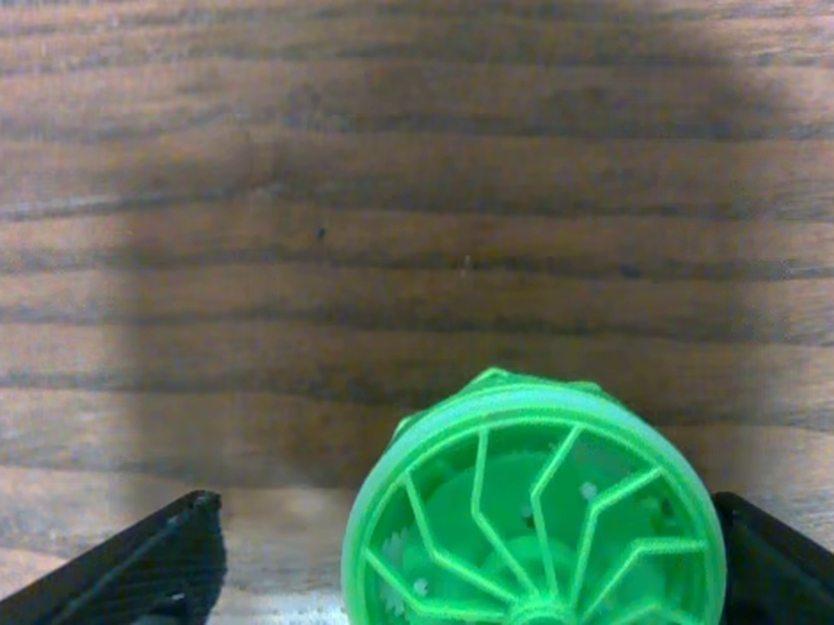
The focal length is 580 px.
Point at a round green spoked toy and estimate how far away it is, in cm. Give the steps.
Location: (533, 530)
Edge pixels: (355, 504), (710, 504)
Span in pixels = 710 - 355 = 355 px
Physical span: about 4.5 cm
Depth = focal length * physical span / span in pixels = 580 * 4.5 / 355 = 7.4 cm
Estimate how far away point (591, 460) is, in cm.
7.3
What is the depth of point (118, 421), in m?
0.101
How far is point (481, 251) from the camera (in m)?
0.096
